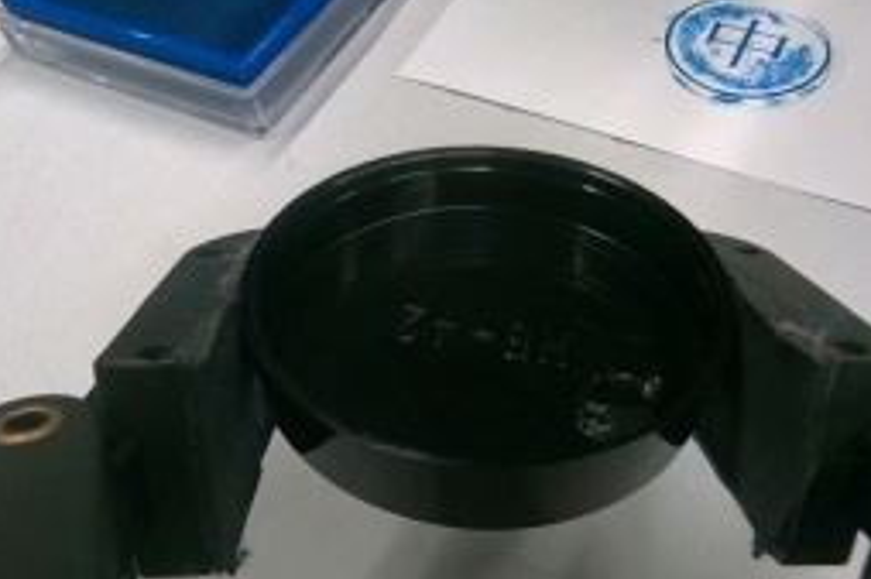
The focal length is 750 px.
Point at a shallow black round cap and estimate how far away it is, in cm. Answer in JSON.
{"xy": [485, 354], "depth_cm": 8.4}
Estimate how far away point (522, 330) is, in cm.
8.6
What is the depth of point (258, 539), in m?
0.13
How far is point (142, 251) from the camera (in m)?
0.17
